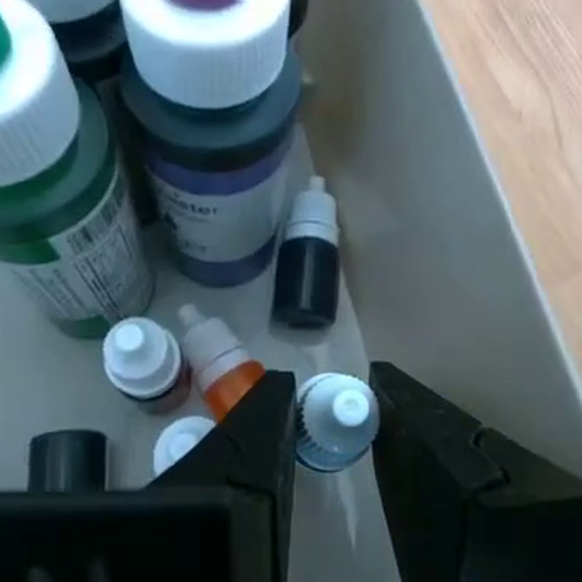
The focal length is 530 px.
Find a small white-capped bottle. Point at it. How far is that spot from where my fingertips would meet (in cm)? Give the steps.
Where the fingertips would meet: pixel (332, 383), depth: about 10.9 cm
Small white-capped bottle: pixel (143, 362), depth: about 12.3 cm
Forward = object depth - fingertip depth = 12.3 - 10.9 = 1.4 cm
Right of the fingertips: about -4.3 cm
Down from the fingertips: about -0.2 cm
Total distance = sqrt(forward^2 + right^2 + down^2) = sqrt(1.4^2 + (-4.3)^2 + (-0.2)^2) = 4.5 cm
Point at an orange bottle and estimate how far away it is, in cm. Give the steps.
Pixel: (225, 371)
Edge pixels: (193, 371), (234, 335)
Apparent span = sqrt((234 - 193)^2 + (371 - 335)^2) = 55 px
Real span: about 1.5 cm
Depth = focal length * real span / apparent span = 530 * 1.5 / 55 = 14.5 cm
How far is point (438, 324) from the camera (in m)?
0.122
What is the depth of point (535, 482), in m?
0.060
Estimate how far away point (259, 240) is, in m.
0.147
